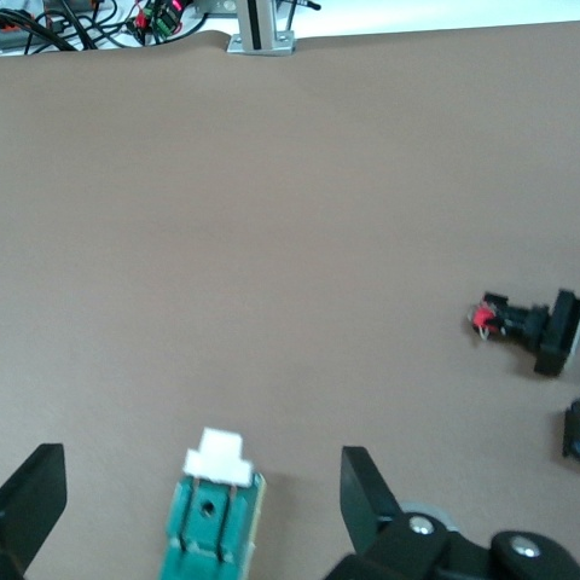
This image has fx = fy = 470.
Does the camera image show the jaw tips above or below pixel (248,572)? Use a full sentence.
In the camera image, the jaw tips are above pixel (248,572).

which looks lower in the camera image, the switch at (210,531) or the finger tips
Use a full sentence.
In the camera image, the switch at (210,531) appears lower than the finger tips.

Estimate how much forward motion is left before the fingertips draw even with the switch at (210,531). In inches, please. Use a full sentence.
Along where the gripper points, the separation between its tips and the switch at (210,531) is 3.1 inches.

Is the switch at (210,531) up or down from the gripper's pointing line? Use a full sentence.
In the gripper frame, pointing straight at the switch at (210,531) requires the gripper to move down.

